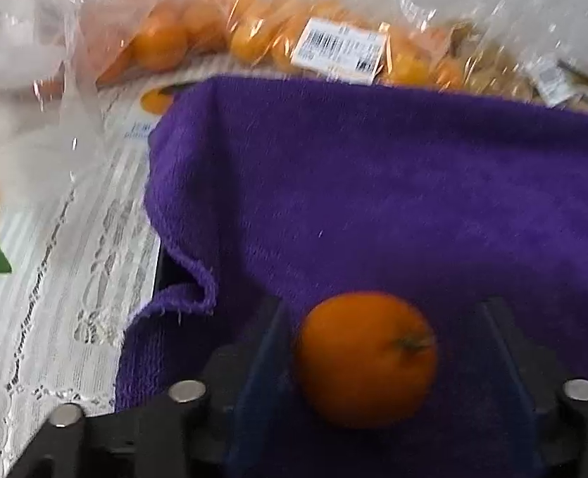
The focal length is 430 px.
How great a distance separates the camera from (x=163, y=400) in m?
0.08

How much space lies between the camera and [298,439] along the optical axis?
5.06 inches

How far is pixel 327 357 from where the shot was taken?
0.11 metres

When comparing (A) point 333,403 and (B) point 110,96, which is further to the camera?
(B) point 110,96

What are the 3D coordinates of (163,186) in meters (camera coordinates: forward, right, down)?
(0.152, -0.048, -0.018)

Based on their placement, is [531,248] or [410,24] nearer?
[531,248]

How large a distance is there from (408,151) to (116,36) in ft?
0.60

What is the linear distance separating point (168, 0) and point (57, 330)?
23.7 cm

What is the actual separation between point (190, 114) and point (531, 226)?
6.93 inches

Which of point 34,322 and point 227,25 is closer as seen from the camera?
point 34,322

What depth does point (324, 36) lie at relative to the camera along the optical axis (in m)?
0.27

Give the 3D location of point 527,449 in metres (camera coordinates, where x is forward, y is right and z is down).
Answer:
(0.065, 0.041, 0.041)

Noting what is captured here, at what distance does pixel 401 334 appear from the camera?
10.7 cm

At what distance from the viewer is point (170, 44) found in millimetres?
264

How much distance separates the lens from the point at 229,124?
198 millimetres

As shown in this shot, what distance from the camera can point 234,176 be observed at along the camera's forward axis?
194mm

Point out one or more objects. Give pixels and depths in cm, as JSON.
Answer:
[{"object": "loose mandarin", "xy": [367, 360], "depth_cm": 10.5}]

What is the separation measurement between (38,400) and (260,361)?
0.10 meters
